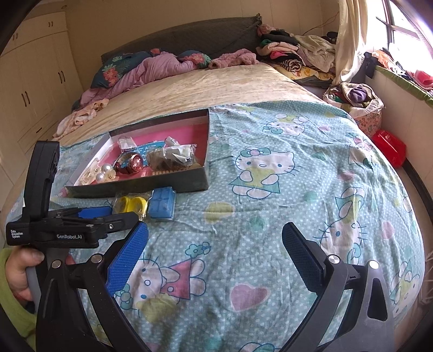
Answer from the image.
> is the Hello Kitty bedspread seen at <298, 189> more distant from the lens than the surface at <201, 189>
No
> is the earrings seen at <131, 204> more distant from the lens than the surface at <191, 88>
No
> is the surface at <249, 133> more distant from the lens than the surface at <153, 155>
Yes
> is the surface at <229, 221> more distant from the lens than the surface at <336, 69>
No
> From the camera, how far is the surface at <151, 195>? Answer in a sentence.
The camera is 21.1 cm from the surface at <151, 195>.
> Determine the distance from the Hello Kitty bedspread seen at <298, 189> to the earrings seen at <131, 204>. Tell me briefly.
Just about 22.7 cm.
